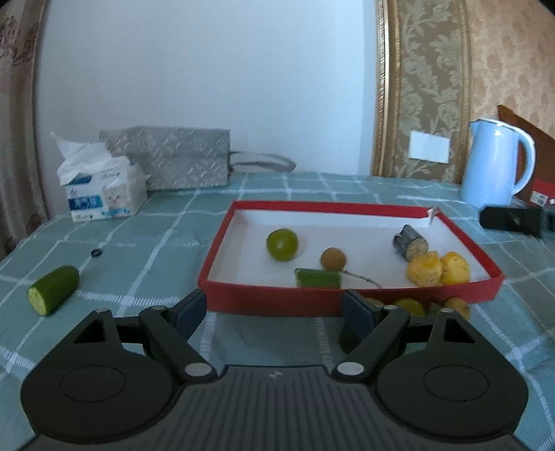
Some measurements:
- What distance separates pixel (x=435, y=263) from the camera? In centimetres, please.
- Looks like 23.8 centimetres.
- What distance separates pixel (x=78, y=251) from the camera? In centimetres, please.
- Looks like 27.9 centimetres.
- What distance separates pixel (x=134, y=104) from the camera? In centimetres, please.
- Looks like 68.7 centimetres.
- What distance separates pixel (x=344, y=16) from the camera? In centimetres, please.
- Looks like 61.0 centimetres.
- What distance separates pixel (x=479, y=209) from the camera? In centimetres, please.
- Looks like 50.4 centimetres.
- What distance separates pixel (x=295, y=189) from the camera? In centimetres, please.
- Looks like 52.9 centimetres.
